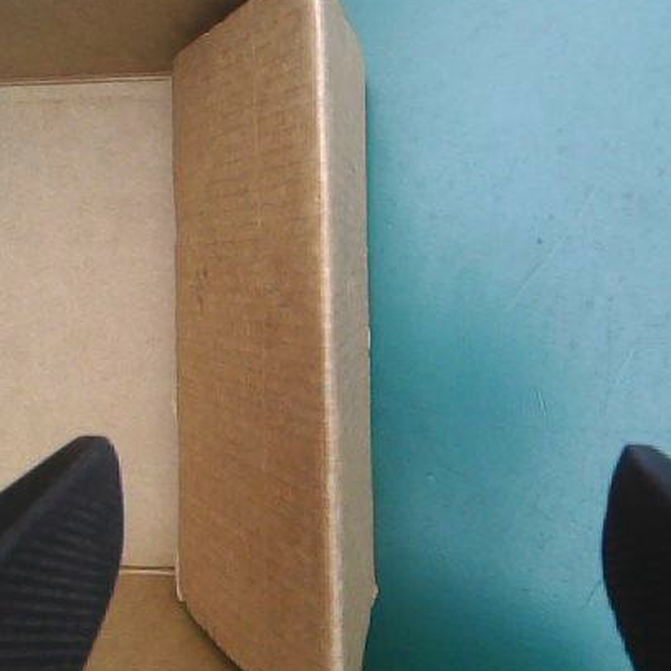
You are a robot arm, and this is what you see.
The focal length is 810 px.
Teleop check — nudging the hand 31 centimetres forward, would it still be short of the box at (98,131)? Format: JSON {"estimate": false}
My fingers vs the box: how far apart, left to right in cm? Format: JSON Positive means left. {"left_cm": 9.7}
